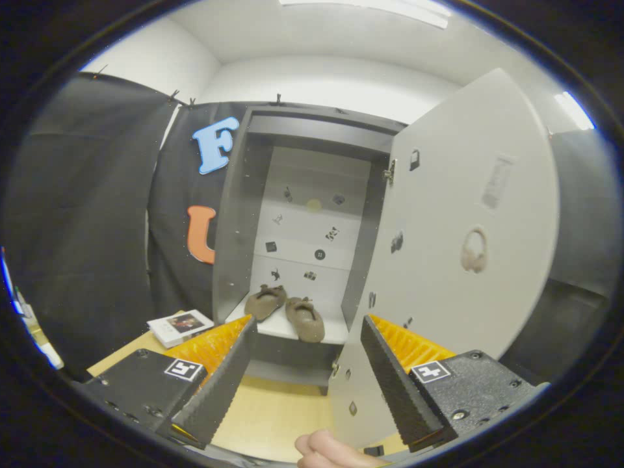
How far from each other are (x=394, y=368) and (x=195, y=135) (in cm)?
117.6

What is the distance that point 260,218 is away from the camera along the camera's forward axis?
71.1 centimetres

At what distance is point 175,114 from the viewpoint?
774mm

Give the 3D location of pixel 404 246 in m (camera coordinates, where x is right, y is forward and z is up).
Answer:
(0.150, 0.315, -0.023)

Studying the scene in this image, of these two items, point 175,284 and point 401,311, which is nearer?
point 401,311

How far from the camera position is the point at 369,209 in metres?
0.635

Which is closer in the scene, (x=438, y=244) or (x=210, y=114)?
(x=438, y=244)

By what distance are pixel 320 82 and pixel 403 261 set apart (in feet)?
4.177

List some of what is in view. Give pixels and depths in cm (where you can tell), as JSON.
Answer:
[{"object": "grey shoe cabinet", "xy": [302, 130], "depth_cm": 45.8}, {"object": "white booklet", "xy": [180, 327], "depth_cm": 62.2}, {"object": "wooden floor", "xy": [270, 416]}]

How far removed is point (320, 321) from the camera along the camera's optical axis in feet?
1.570

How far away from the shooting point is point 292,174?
69.7 centimetres

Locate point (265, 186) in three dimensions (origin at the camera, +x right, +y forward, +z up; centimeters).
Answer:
(-16.0, 69.8, 19.0)

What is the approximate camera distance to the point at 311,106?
920 mm

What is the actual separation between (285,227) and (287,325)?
369mm

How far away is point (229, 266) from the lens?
501 mm

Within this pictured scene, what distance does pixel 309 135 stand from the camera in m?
0.460

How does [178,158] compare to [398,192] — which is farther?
[178,158]

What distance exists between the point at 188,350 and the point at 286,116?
0.557 metres
